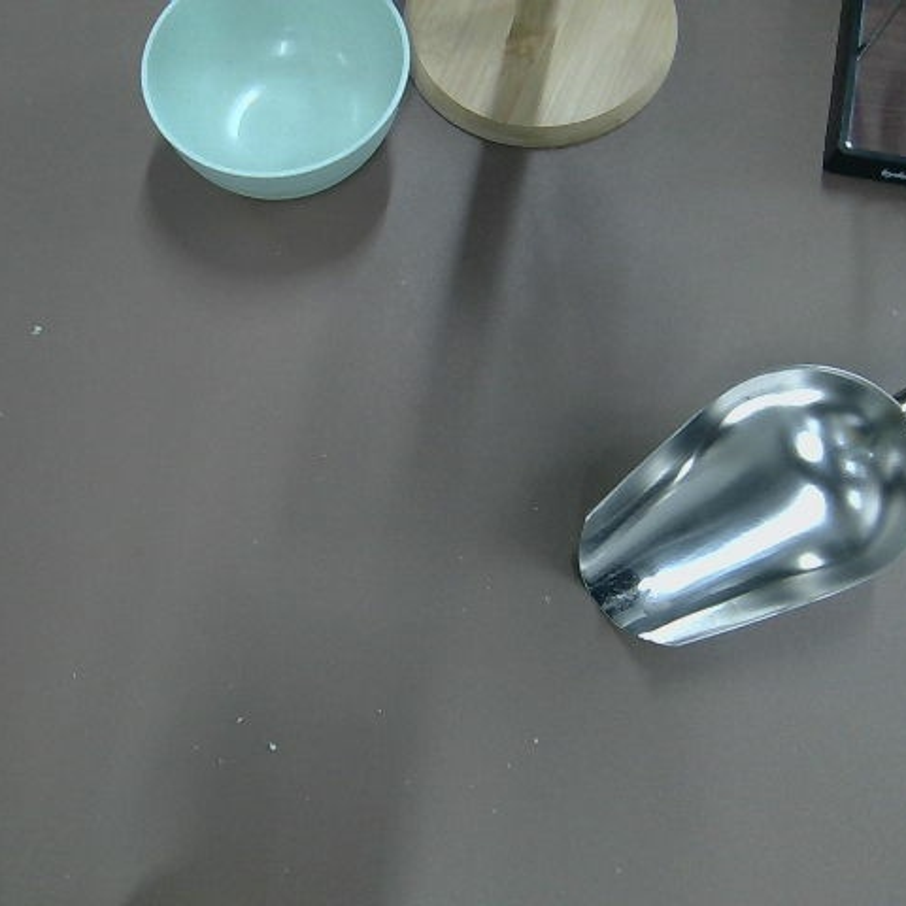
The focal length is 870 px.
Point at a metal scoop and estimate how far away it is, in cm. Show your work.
Position in the image: (786, 495)
Edge pixels: (726, 393), (801, 605)
Span in the image = √((801 − 726)² + (605 − 393)²) = 225 px
Physical span ≈ 9.7 cm
Distance = focal length × physical span ÷ span in the image = 870 × 9.7 ÷ 225 = 37.5 cm
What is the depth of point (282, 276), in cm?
46.6
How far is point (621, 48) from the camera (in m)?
0.476
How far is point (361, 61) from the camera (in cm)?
47.5
